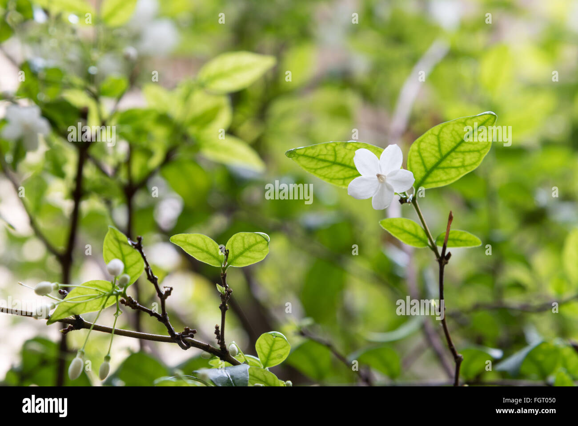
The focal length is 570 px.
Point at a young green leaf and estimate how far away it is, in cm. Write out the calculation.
Pixel: (331, 160)
Endpoints: (287, 156), (381, 154)
Apparent span = √((381 - 287)² + (156 - 154)²) = 94 px
Actual span ≈ 3.8 cm
Distance = focal length · actual span / apparent span = 570 · 3.8 / 94 = 23.0 cm
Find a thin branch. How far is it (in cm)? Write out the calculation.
Pixel: (444, 322)
Endpoints: (450, 213), (455, 385)
Apparent span = √((455 - 450)² + (385 - 213)²) = 172 px
Actual span ≈ 7.0 cm
Distance = focal length · actual span / apparent span = 570 · 7.0 / 172 = 23.2 cm
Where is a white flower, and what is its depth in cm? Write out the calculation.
Pixel: (379, 176)
Endpoints: (353, 197), (403, 158)
Apparent span = √((403 - 353)² + (197 - 158)²) = 63 px
Actual span ≈ 2.5 cm
Distance = focal length · actual span / apparent span = 570 · 2.5 / 63 = 22.6 cm
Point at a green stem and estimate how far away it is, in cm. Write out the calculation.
Pixel: (425, 228)
Endpoints: (412, 198), (439, 259)
Apparent span = √((439 - 412)² + (259 - 198)²) = 67 px
Actual span ≈ 2.7 cm
Distance = focal length · actual span / apparent span = 570 · 2.7 / 67 = 23.0 cm
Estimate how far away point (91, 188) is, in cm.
33.9
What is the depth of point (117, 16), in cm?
33.5
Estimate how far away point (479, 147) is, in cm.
22.7
